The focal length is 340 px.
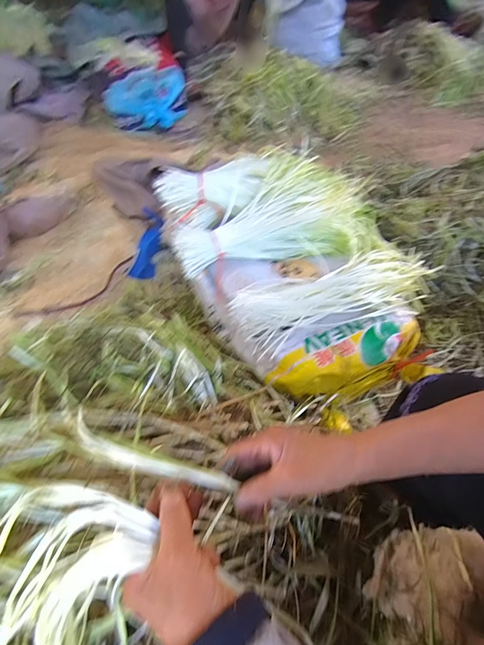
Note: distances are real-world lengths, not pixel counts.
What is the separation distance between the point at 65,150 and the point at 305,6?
1.662 m

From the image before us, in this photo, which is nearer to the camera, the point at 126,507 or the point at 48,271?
the point at 126,507

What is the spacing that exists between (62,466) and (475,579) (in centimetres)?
54.2

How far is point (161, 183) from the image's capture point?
843mm

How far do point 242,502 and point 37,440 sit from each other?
0.288 m

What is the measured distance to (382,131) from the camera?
5.227 ft

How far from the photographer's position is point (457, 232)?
957 mm

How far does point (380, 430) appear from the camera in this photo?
31.3 centimetres

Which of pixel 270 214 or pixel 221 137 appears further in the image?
pixel 221 137

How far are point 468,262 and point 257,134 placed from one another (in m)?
1.094

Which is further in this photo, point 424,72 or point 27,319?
point 424,72

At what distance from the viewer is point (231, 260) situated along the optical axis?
83.7 centimetres

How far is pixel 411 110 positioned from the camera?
176.2cm

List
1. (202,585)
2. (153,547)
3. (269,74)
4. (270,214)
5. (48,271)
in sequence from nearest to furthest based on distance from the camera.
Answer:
(202,585) < (153,547) < (270,214) < (48,271) < (269,74)

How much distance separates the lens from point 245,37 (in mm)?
2181

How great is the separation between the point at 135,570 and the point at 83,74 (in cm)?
245.8

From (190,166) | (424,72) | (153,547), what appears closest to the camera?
(153,547)

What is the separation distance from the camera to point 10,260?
986mm

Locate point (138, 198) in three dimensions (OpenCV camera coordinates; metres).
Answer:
(-0.353, -0.423, 1.146)

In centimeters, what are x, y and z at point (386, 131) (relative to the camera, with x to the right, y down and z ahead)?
(68.5, -90.3, 159.3)

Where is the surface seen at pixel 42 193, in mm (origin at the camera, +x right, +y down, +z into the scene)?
(-740, -481, 1250)

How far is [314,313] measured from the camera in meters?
0.707

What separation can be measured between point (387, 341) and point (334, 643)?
51.0 centimetres
